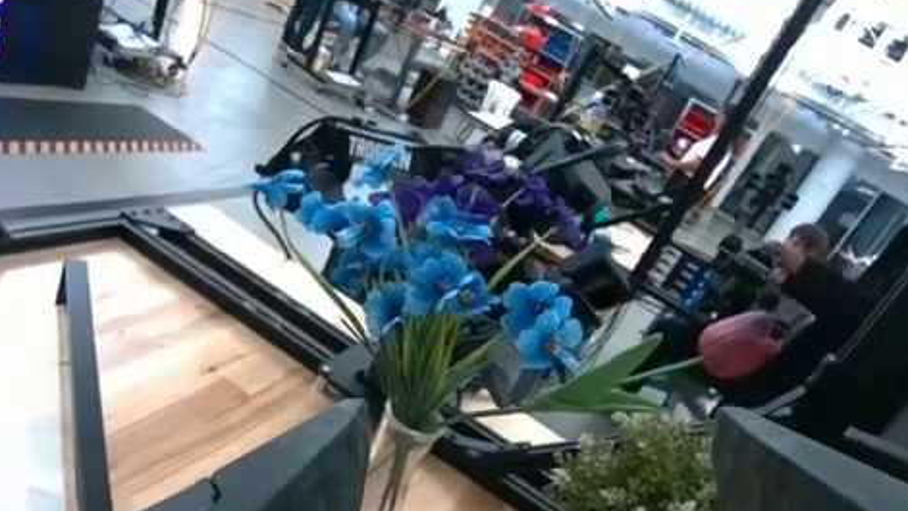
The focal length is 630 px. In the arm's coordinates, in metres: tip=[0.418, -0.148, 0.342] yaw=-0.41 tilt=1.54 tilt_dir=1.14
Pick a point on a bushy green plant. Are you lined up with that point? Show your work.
Bushy green plant: pixel (635, 483)
Going straight down, the gripper lands: below the picture
Error right in the picture ≈ 0.207 m
Error up in the picture ≈ 0.318 m
Picture right, in the arm's axes = (cos(yaw), sin(yaw)) = (cos(-0.41), sin(-0.41)) = (0.917, -0.399)
Picture up, in the arm's axes = (-sin(yaw), cos(yaw)) = (0.399, 0.917)
Move = error right * picture right + error up * picture up = 0.207 * (0.917, -0.399) + 0.318 * (0.399, 0.917) = (0.317, 0.209) m
New position = tip + move = (0.418, -0.148) + (0.317, 0.209) = (0.735, 0.061) m
Length of the move = sqrt(0.317^2 + 0.209^2) = 0.380 m
Lined up (within 0.02 m)? 0.380 >= 0.02, so no
